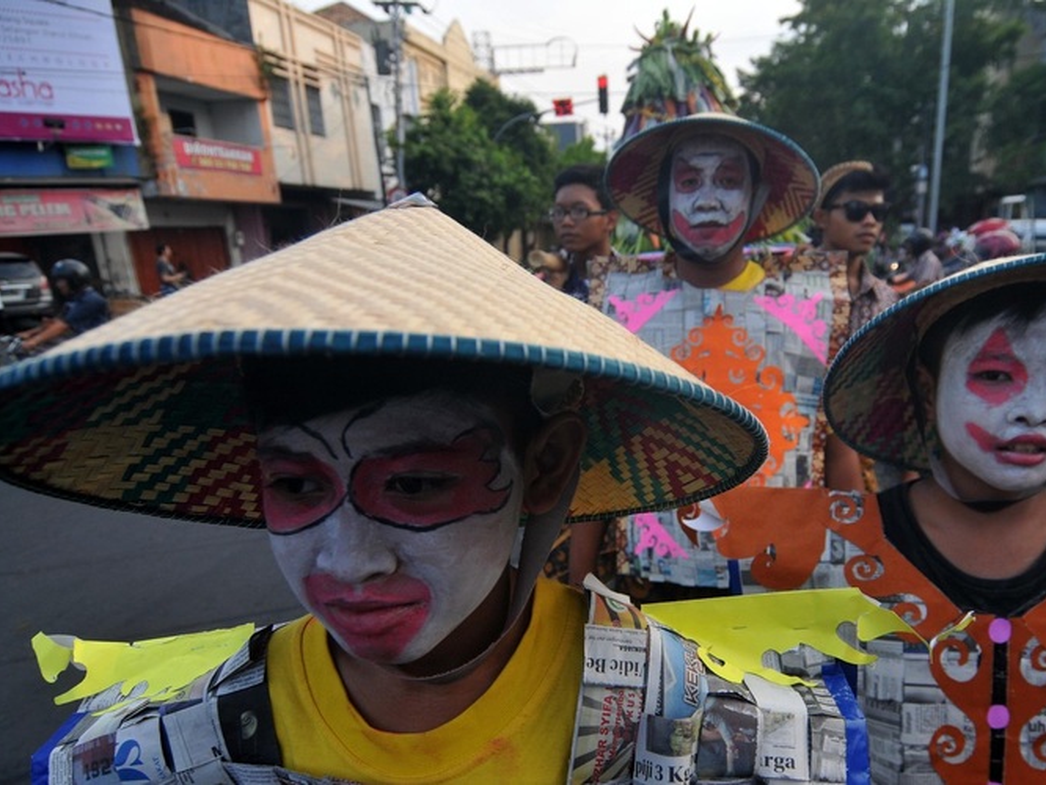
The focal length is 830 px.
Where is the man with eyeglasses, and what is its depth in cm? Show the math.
Pixel: (855, 233)
Edges: (845, 162), (867, 321)
Size in pixels = √((867 − 845)² + (321 − 162)²) = 161 px
Actual size ≈ 34.5 cm
Distance from the camera = focal length × actual size ÷ size in pixels = 830 × 34.5 ÷ 161 = 177.9 cm
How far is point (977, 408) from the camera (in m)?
0.73
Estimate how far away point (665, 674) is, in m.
0.59
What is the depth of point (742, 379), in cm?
107.7
